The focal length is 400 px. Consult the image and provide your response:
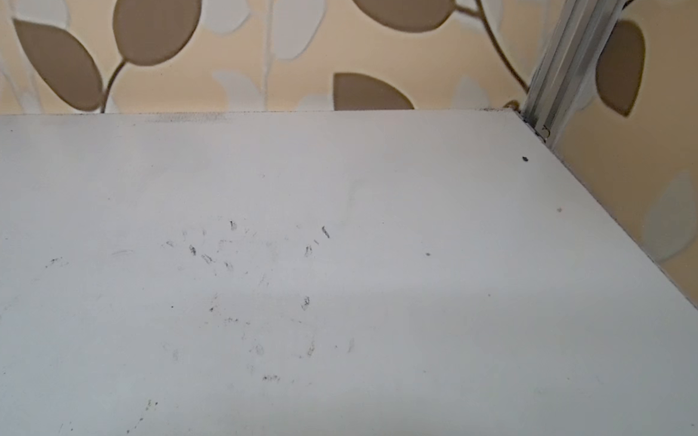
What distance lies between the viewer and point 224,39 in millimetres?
437

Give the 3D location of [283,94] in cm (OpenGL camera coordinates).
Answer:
(-8.0, 13.2, -47.8)

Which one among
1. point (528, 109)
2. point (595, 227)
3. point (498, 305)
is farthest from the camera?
point (528, 109)

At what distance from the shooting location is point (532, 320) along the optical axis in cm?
26.0

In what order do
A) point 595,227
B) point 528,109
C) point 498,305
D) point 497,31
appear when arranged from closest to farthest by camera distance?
point 498,305, point 595,227, point 497,31, point 528,109

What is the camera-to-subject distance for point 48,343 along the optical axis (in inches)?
7.92

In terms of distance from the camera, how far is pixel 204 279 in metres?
0.254

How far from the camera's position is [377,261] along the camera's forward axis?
28.5 centimetres

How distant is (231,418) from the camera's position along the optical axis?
0.604 feet

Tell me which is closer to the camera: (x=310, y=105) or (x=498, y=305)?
(x=498, y=305)

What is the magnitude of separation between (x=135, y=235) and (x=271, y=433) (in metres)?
0.179

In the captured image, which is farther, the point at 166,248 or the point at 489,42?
the point at 489,42

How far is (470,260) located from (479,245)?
18 millimetres

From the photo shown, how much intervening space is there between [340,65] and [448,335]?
328mm

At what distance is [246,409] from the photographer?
18.9 cm

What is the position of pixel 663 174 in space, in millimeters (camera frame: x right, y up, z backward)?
(262, 31, -397)

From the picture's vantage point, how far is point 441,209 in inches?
13.30

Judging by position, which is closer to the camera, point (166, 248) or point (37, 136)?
point (166, 248)

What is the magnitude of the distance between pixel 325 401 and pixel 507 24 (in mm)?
429

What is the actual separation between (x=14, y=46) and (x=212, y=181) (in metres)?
0.289

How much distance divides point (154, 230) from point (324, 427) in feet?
0.615

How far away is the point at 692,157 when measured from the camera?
37.5cm

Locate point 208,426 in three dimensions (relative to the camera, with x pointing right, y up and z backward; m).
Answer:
(-0.069, -0.096, -0.179)
